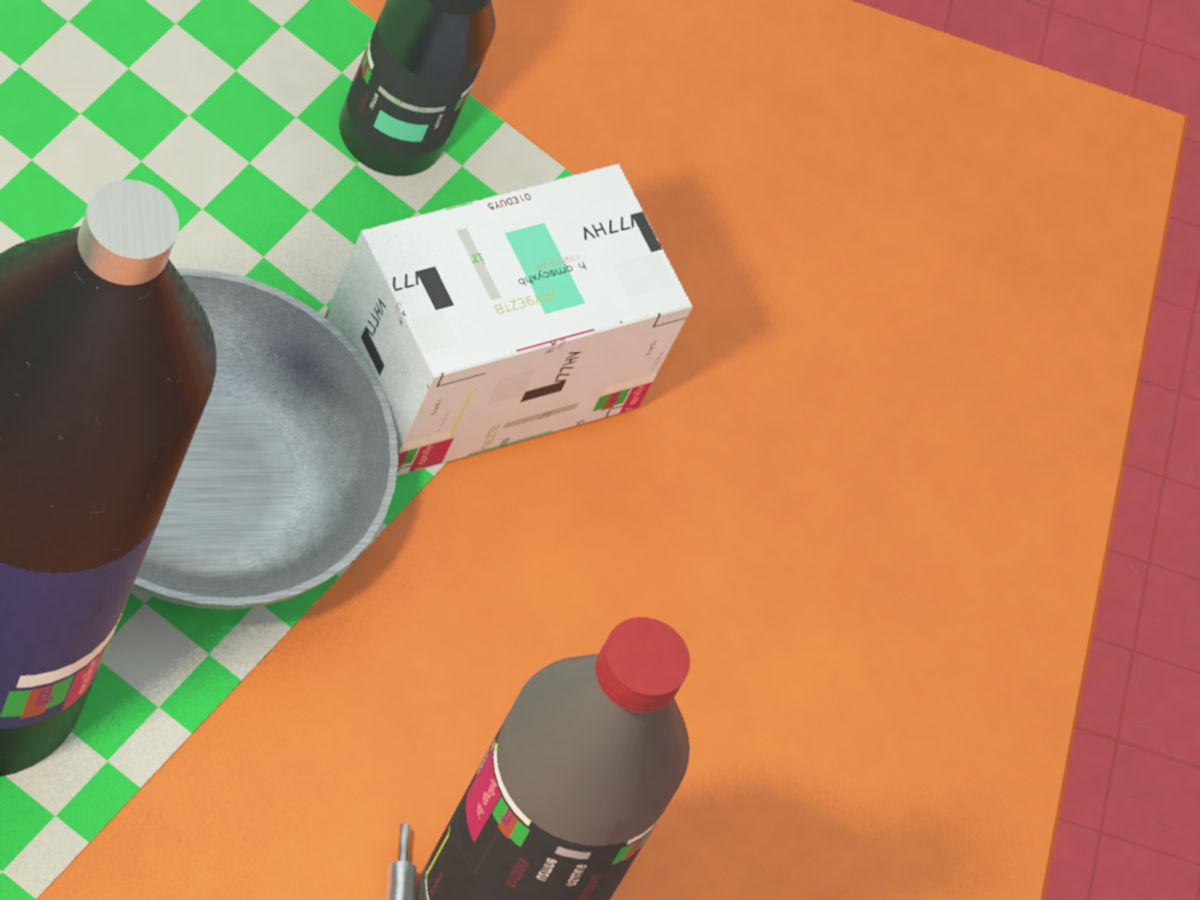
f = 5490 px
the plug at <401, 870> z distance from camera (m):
2.01
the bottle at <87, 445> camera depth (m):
1.80
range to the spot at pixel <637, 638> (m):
1.86
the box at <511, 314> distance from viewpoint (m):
2.06
